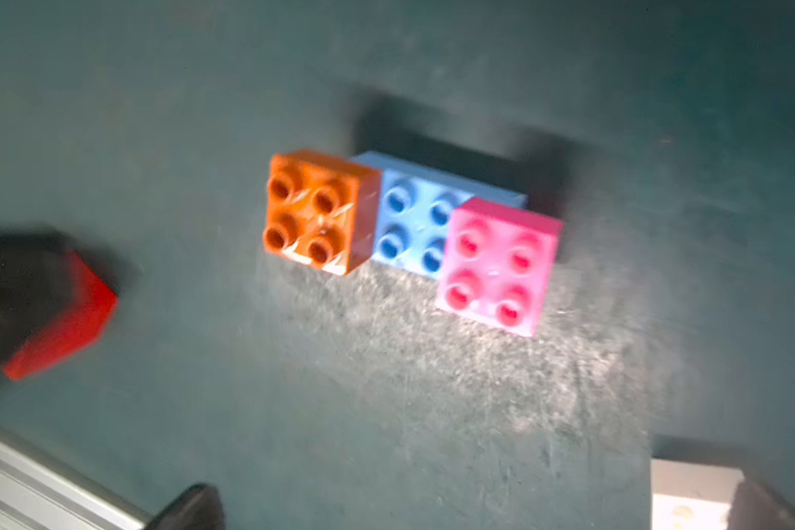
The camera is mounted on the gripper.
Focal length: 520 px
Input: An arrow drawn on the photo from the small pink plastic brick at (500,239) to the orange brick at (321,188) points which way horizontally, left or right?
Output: Left
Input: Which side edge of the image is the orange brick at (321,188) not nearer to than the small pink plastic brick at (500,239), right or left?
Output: Right
